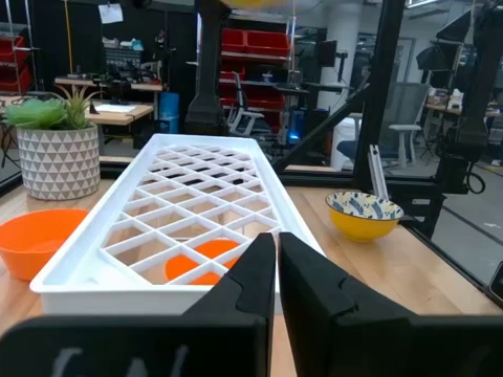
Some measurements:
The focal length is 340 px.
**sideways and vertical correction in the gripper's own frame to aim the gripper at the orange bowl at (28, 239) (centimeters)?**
Go 29.0 cm left and 14.8 cm down.

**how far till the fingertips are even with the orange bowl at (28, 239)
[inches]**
11.3 in from the fingertips.

